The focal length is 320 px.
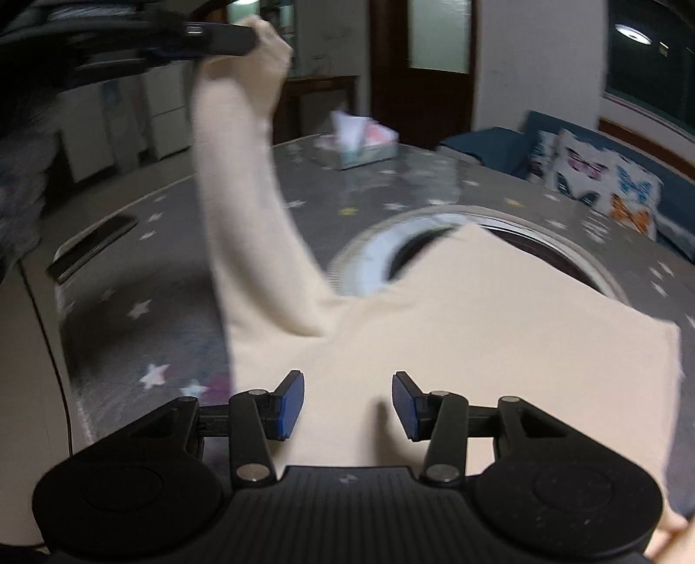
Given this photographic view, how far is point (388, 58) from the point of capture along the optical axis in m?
1.916

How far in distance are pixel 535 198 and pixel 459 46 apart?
206.4cm

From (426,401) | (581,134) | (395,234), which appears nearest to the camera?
(426,401)

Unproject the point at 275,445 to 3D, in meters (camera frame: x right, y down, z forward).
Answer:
(-0.041, 0.082, 0.166)

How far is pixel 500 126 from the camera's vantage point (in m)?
1.594

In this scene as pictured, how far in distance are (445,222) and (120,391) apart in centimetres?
37.4

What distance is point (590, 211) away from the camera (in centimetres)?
41.4

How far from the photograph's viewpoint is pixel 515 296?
257 millimetres

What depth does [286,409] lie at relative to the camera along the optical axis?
100mm

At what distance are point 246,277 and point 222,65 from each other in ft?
0.408

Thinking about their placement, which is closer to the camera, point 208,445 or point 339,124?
point 208,445

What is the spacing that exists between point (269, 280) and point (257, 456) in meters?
0.141

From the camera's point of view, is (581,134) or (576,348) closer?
(576,348)

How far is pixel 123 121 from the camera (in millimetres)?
2730

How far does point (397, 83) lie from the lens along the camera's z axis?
2.070 metres

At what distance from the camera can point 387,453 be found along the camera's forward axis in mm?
161

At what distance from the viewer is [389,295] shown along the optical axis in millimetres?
253

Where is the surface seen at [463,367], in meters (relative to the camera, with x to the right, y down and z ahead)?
(0.077, 0.046, 0.204)

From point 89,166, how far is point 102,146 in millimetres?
296

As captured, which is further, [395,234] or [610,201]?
[610,201]

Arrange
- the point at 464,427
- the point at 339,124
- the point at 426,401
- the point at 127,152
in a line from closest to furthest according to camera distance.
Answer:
the point at 464,427, the point at 426,401, the point at 339,124, the point at 127,152

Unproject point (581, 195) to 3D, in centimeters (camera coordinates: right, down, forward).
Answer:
(98.7, -44.2, 104.8)

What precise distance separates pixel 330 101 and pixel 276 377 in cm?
270.8
